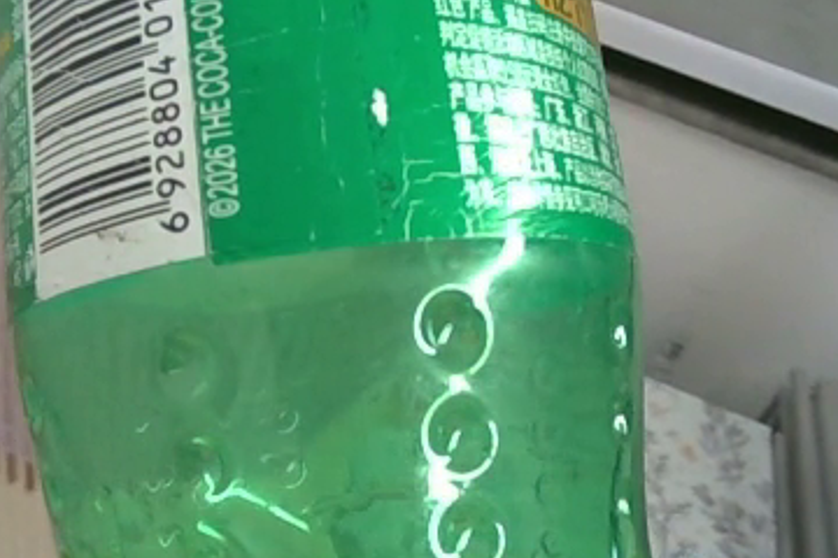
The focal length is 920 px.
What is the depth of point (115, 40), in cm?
7.5
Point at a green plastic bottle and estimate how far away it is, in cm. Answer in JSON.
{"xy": [322, 249], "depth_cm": 6.9}
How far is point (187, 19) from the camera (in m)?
0.072
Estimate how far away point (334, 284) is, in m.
0.069
